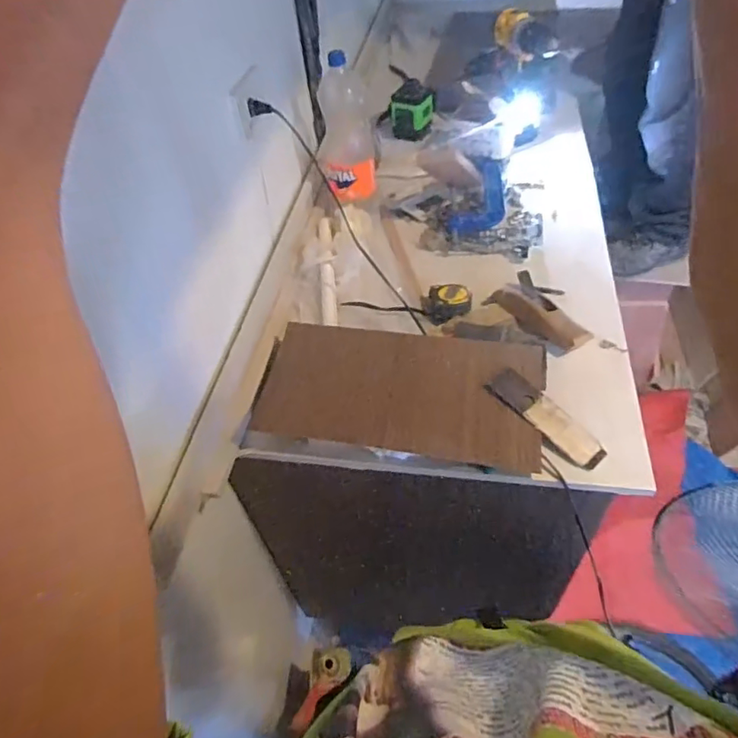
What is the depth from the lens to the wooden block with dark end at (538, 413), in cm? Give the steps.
Edge pixels: (494, 375), (597, 465)
Real size across the line of sight: about 18.8 cm
Size in the image = sqrt((597 - 494)^2 + (465 - 375)^2) = 137 px
Focal length: about 530 px
Distance = focal length * real size / size in the image = 530 * 18.8 / 137 = 72.7 cm
